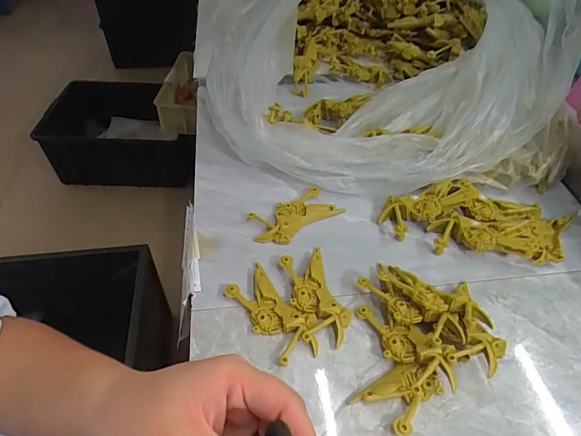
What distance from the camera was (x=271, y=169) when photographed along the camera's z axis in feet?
1.61

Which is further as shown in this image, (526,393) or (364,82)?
(364,82)

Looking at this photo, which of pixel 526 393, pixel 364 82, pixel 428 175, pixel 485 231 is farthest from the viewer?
pixel 364 82

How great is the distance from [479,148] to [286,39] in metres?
0.30

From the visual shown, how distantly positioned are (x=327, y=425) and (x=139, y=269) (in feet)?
2.74

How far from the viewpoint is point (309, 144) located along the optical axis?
0.45 m

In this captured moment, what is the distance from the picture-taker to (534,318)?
0.37 m

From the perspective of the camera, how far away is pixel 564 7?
606mm

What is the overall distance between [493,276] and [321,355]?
0.20 metres

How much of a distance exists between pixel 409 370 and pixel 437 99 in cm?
37.7

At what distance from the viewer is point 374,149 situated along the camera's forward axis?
0.45m

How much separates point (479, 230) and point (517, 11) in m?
0.36

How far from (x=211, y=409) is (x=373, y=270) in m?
0.24

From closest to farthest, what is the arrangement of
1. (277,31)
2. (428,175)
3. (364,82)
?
1. (428,175)
2. (277,31)
3. (364,82)

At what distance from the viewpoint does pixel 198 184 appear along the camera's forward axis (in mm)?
481

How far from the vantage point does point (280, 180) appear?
488 mm

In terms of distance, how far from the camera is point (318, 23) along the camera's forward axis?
69.5 cm

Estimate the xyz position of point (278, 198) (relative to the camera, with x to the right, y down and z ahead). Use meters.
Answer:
(-0.015, -0.023, 0.473)

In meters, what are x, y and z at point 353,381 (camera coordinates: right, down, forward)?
(0.051, 0.134, 0.326)

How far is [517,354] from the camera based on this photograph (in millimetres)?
350

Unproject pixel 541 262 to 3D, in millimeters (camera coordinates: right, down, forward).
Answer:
(262, 47, 415)

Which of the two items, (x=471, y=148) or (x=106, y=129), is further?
(x=106, y=129)

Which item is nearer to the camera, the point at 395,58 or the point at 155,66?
the point at 395,58
